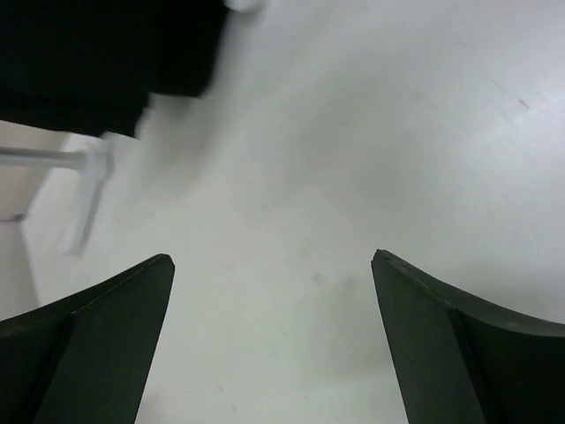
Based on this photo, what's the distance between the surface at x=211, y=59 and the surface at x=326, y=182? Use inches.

About 7.6 in

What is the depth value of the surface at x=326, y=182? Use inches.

About 11.8 in

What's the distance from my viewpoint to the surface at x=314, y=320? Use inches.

About 12.3 in

